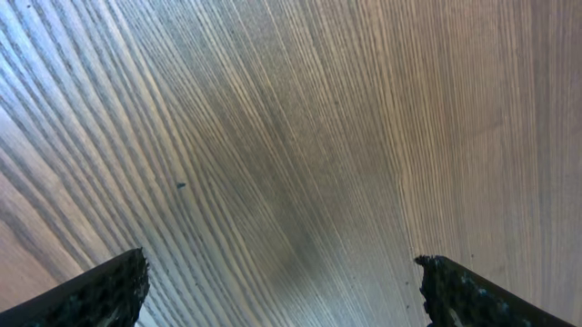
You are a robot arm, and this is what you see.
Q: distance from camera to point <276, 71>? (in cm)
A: ~17.3 cm
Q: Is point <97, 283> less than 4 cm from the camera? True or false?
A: false
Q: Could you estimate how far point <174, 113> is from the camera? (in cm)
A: ~16.6 cm
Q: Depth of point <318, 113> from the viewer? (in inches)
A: ~7.4 in
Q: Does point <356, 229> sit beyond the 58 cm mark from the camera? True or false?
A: false
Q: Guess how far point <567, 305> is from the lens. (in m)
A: ~0.373 m
